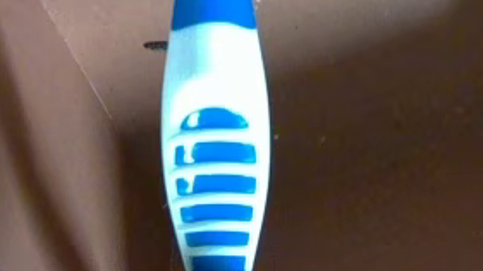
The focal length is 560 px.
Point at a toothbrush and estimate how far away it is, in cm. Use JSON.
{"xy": [215, 126], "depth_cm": 7.6}
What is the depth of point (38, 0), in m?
0.161
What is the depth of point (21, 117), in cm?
13.5
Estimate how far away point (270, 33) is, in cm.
16.8
